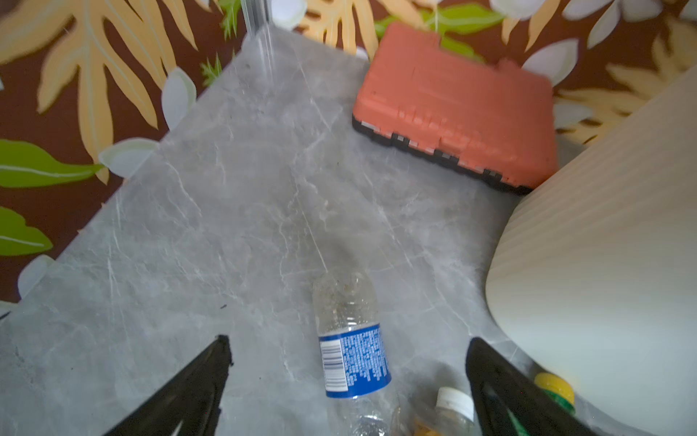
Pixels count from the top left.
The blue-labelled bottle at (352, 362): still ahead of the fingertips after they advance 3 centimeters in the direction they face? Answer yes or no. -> yes
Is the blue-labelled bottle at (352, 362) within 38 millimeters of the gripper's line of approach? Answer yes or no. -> no
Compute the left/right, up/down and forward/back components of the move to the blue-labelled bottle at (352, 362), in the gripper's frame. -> 0.6 centimeters right / 9.1 centimeters down / 6.0 centimeters forward
